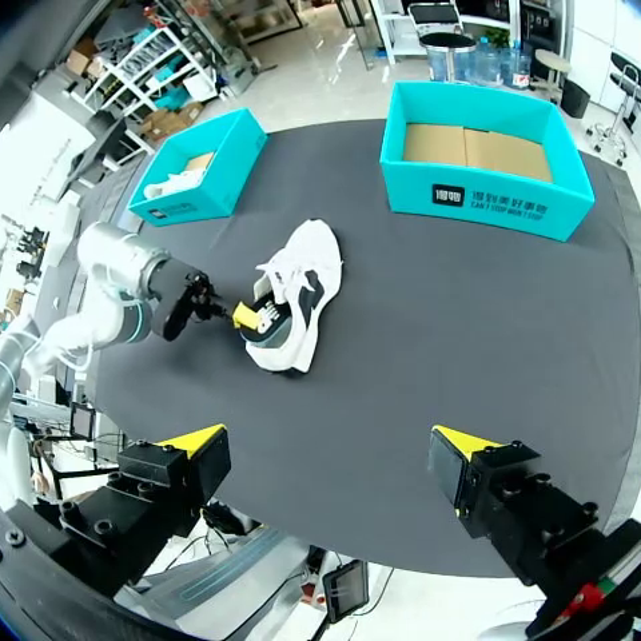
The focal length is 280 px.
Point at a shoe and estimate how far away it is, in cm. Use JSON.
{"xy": [302, 277], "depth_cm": 44.6}
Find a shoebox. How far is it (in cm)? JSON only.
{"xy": [477, 154], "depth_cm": 47.3}
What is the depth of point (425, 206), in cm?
46.0
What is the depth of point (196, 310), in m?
0.409
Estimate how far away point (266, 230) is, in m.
0.594
